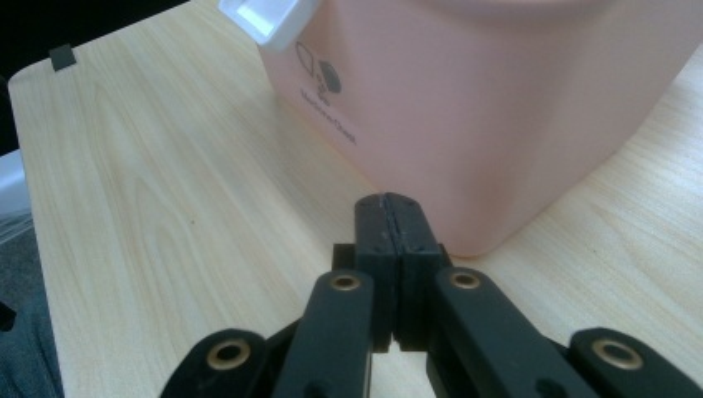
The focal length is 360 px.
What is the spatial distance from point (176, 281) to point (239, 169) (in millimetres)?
80

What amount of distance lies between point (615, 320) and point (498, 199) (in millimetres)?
81

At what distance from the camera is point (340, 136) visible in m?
0.205

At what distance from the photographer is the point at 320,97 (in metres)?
0.195

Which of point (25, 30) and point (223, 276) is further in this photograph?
point (25, 30)

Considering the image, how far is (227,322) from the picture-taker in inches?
6.90

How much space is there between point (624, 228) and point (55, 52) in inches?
20.04

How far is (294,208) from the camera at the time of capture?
213 mm

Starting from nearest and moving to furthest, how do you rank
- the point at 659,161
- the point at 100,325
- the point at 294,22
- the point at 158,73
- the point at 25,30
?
1. the point at 294,22
2. the point at 100,325
3. the point at 659,161
4. the point at 158,73
5. the point at 25,30

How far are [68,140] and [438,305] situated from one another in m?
0.323

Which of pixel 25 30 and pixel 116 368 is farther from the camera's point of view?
pixel 25 30

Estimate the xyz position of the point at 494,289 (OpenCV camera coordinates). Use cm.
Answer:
(2.7, 1.7, 6.8)

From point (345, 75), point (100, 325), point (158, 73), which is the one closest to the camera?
point (345, 75)

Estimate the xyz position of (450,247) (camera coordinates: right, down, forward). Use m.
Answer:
(0.048, 0.024, 0.175)

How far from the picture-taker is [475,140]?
116mm

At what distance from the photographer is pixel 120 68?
13.19 inches

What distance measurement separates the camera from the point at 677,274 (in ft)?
0.541

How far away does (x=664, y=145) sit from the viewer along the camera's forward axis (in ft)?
0.690

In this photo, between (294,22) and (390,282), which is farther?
(294,22)

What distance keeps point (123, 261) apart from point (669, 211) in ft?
0.969

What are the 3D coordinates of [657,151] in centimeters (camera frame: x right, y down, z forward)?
(17.8, -2.7, 20.8)

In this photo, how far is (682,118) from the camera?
221 mm

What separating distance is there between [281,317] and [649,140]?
0.234 meters
